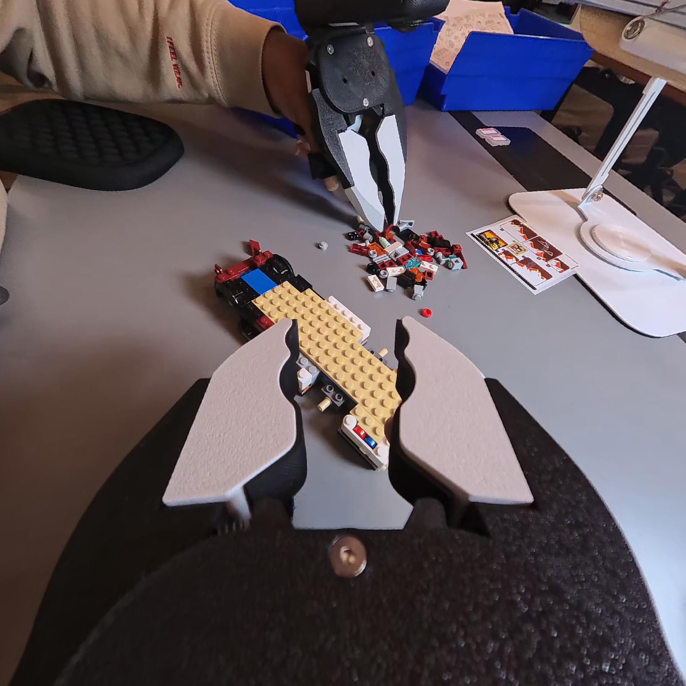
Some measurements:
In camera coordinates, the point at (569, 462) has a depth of 0.068 meters.
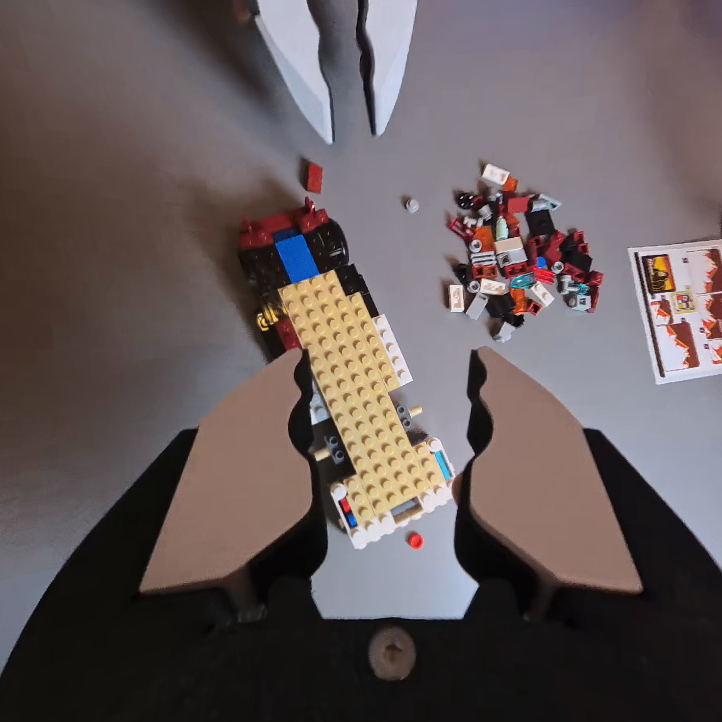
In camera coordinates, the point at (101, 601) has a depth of 0.061 meters.
